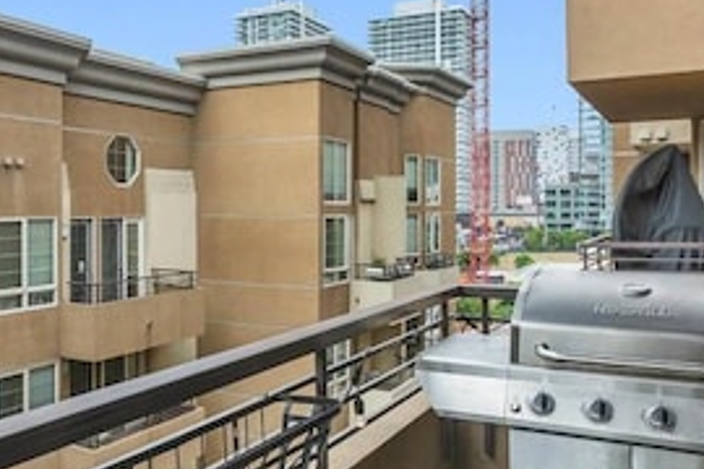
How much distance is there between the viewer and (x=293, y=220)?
481 inches

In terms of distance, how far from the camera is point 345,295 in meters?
13.5

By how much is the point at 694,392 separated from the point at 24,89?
29.0 ft

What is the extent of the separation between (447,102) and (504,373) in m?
16.4

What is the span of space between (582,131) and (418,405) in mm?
22804

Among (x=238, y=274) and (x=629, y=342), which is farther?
(x=238, y=274)

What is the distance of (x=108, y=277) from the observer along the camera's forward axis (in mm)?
10818

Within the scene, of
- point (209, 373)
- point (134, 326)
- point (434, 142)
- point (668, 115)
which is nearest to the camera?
point (209, 373)

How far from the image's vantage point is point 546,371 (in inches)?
82.6

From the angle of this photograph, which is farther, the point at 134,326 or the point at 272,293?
the point at 272,293

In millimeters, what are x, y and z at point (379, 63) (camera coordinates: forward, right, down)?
(13812, 406, -3043)

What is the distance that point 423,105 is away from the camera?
17089 millimetres

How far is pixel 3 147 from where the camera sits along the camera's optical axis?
28.7ft

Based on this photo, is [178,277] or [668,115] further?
[178,277]

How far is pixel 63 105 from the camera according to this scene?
32.7ft

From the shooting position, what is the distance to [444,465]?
9.84 ft

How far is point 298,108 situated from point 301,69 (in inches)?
24.2

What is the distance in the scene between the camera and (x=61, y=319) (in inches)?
379

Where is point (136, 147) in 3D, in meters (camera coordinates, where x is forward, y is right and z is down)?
(11.36, -3.33, -1.34)

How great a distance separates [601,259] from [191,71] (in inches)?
410

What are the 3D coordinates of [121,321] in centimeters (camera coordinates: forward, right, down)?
(995, -313, 117)

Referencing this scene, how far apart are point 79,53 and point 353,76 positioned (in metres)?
5.08

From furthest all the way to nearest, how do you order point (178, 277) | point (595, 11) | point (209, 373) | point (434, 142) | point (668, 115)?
point (434, 142), point (178, 277), point (668, 115), point (595, 11), point (209, 373)
